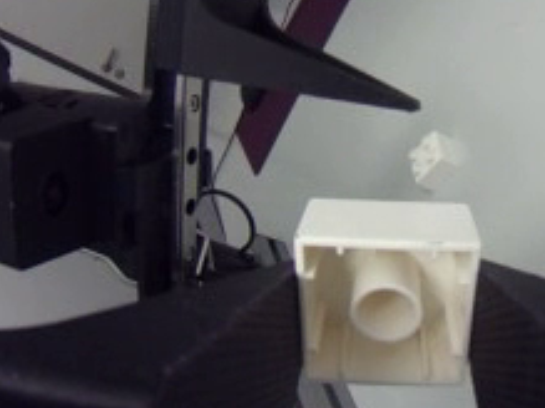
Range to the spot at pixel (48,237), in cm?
Around 18.0 cm.
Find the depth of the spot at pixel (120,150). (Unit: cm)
19.5 cm, roughly.
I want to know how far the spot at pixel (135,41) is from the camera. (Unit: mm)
I'd say 2712 mm.
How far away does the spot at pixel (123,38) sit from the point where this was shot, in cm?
269.5 cm from the camera.
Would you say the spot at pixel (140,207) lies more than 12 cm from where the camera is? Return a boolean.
True
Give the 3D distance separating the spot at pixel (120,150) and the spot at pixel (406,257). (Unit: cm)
It comes to 12.9 cm.
